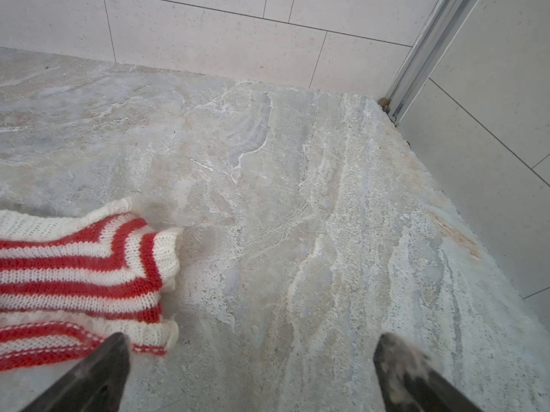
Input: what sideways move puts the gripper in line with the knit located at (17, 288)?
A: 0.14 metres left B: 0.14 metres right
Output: A
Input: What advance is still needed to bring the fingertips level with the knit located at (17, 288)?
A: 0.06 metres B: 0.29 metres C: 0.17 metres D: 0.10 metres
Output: A
